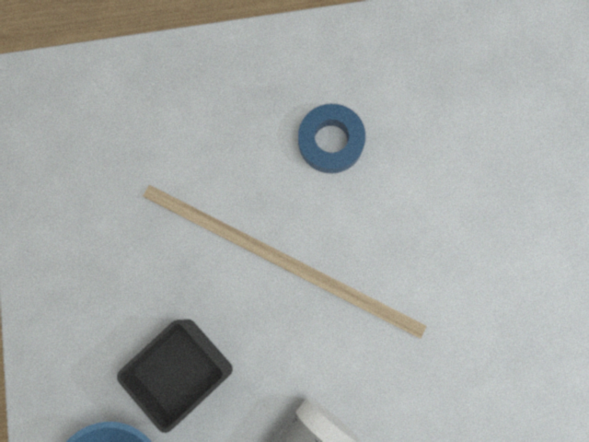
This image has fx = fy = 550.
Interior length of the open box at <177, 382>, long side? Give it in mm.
66
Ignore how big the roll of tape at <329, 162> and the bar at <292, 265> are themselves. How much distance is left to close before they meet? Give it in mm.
85
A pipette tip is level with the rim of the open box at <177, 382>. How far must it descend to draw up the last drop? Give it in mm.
38
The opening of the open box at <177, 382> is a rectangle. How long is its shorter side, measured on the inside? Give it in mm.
59
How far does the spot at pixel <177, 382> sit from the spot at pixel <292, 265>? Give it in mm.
147
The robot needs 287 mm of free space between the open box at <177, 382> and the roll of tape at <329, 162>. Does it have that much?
No
